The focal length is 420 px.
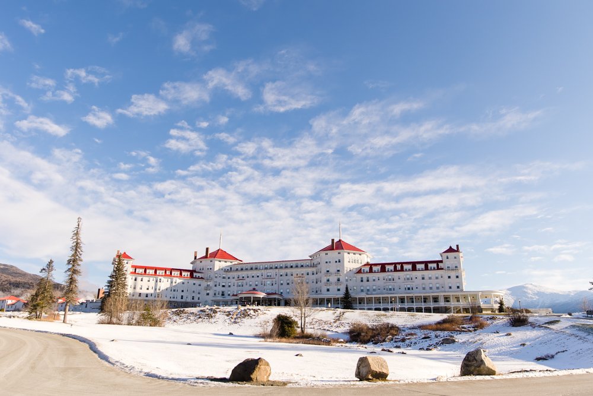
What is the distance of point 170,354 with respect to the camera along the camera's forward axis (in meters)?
28.5

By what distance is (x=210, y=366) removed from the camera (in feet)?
75.0

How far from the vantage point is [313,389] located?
15.2m

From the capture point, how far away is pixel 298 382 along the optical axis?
1655 cm

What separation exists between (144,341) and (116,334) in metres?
8.63

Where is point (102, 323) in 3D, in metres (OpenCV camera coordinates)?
(-32.09, 20.74, 69.44)

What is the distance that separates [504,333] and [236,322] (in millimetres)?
44108

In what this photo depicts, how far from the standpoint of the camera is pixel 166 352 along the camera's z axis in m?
29.6

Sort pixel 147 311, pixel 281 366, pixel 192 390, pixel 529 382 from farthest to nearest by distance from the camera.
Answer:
pixel 147 311 > pixel 281 366 > pixel 529 382 > pixel 192 390

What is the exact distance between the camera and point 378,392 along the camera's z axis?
14.8 meters

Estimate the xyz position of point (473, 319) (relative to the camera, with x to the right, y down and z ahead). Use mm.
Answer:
(26033, 17879, 61625)

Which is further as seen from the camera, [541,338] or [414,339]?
[414,339]

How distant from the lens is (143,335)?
153 ft

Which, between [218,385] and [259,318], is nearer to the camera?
[218,385]

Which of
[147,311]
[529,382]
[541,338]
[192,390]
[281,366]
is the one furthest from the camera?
[147,311]

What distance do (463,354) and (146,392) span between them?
34.6 metres

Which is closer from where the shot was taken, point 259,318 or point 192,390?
point 192,390

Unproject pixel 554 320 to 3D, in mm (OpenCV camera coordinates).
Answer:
(30239, 14304, 49062)

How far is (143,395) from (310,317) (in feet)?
211

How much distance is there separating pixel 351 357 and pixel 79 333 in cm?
2643

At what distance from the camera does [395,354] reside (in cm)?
3838

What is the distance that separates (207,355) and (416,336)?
3287 cm

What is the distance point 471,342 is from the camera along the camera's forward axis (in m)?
44.5
